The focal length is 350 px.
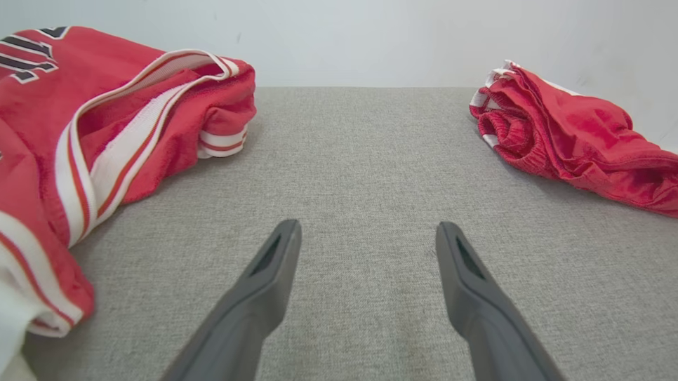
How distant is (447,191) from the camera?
0.776ft

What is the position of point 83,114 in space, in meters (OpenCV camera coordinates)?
(-0.154, -0.046, 0.217)

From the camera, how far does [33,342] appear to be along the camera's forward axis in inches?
6.14

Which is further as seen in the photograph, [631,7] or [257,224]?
[631,7]

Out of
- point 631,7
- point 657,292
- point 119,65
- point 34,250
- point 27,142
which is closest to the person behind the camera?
point 34,250

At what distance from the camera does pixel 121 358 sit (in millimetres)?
154

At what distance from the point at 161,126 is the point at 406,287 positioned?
6.99 inches

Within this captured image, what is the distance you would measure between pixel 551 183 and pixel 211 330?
0.842 ft

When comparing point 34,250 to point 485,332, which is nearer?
point 485,332

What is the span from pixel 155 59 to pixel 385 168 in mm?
181

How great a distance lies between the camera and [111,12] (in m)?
0.593

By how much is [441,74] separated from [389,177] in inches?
20.40

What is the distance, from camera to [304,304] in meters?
0.171

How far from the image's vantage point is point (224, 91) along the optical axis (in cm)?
23.4

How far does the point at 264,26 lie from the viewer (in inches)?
24.21

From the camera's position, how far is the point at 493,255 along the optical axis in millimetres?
194

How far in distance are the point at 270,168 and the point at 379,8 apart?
18.96 inches

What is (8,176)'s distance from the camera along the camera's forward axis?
0.173 metres

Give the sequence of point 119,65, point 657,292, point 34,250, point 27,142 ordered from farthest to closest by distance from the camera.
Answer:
point 119,65
point 27,142
point 657,292
point 34,250

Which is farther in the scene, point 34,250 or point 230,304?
point 34,250

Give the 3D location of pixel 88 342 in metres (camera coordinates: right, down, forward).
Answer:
(-0.109, 0.066, 0.158)

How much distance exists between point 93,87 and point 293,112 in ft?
0.501

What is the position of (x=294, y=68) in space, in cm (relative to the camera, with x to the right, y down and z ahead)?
(-8.5, -23.3, 66.3)
